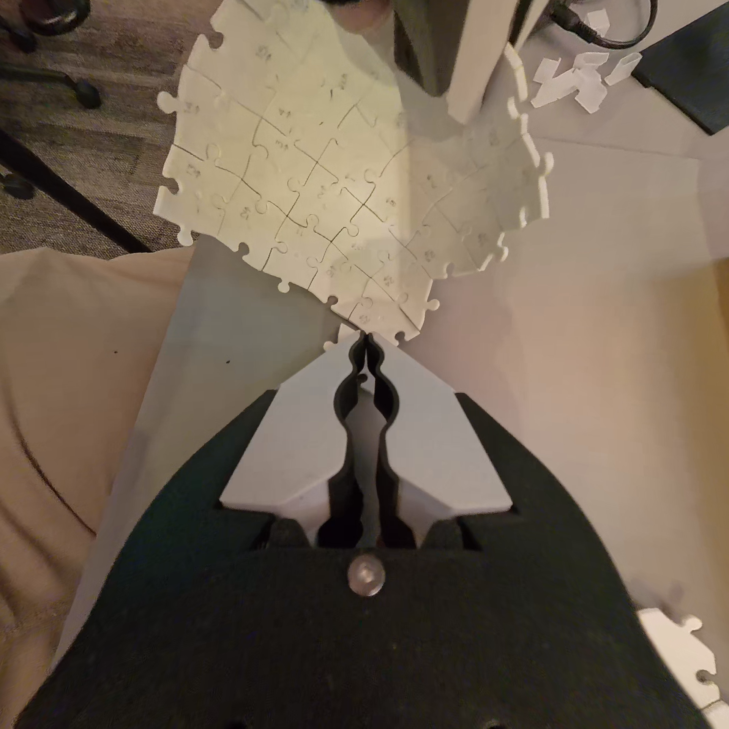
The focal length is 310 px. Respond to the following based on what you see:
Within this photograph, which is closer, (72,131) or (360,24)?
(360,24)

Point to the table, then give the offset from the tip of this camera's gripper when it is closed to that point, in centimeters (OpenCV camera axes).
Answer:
(552, 354), offset (9.5, 1.0, 0.2)

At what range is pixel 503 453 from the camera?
0.076 metres

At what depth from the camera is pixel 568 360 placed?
0.154 meters

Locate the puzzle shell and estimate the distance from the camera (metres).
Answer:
[315,177], 0.138 metres

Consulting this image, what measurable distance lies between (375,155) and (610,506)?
18.9 cm

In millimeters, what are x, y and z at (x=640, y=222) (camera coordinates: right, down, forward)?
(152, -78, 168)

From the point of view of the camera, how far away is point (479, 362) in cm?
15.5

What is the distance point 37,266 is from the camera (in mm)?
210

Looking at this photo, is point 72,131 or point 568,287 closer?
point 568,287

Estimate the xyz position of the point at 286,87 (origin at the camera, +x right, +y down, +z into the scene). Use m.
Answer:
(-0.029, -0.103, 0.113)

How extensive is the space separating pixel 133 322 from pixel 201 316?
85 millimetres

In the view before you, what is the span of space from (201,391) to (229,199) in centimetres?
9.2

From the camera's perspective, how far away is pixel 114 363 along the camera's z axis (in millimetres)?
203

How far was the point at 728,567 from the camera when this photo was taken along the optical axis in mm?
132

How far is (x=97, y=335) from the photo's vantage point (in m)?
0.204

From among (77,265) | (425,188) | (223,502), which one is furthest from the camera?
(77,265)

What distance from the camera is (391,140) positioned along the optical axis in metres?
0.128

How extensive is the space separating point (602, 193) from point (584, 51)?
0.120m
